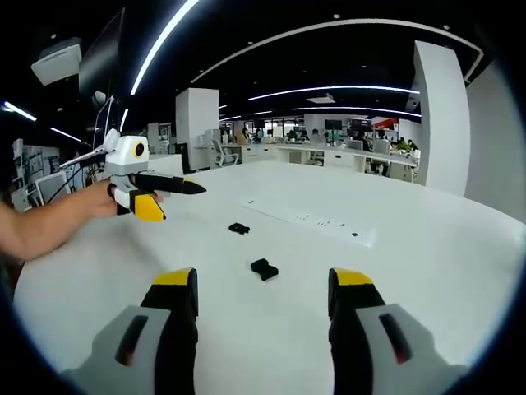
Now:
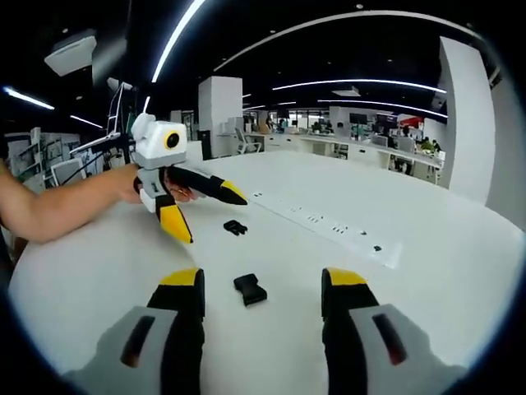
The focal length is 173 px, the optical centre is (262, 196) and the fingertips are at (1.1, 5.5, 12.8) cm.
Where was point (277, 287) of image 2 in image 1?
[274, 277]
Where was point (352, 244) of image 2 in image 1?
[332, 232]
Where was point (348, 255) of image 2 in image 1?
[328, 240]
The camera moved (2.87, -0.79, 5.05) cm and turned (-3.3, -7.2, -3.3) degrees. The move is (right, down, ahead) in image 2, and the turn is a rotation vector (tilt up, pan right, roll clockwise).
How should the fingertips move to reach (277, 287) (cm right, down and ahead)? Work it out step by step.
Same point in image 1: (274, 277)
Lens distortion: too large to triangulate
Depth ≈ 13.5 cm
Right of the camera ≈ 1.3 cm
Down from the camera ≈ 7.9 cm
From the fingertips = (right, down, depth) - fingertips = (1.3, 7.9, 13.5) - (1.1, 5.5, 12.8) = (0.2, 2.4, 0.7) cm
Is that point where the fingertips would close? no
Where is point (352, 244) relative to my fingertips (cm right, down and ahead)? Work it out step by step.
Same point in image 1: (332, 232)
Lens distortion: too large to triangulate
Depth ≈ 18.2 cm
Right of the camera ≈ 10.9 cm
Down from the camera ≈ 5.9 cm
From the fingertips = (right, down, depth) - fingertips = (10.9, 5.9, 18.2) - (1.1, 5.5, 12.8) = (9.8, 0.4, 5.4) cm
Is that point where the fingertips would close? no
